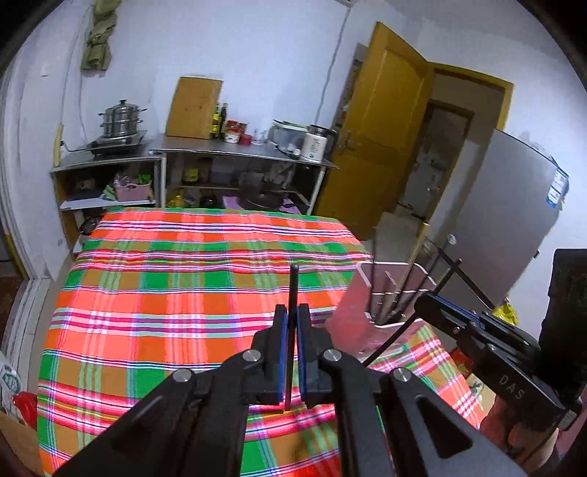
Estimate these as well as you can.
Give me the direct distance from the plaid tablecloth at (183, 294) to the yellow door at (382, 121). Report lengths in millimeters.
The distance is about 1761 mm.

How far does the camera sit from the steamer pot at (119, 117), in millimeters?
804 mm from the camera.

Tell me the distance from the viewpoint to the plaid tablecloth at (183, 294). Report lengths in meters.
Estimated at 0.346 m.

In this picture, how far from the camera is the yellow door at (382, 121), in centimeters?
Maybe 142.3 cm.

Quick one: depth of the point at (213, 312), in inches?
Close to 13.4 in.

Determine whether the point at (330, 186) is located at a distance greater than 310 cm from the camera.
nope

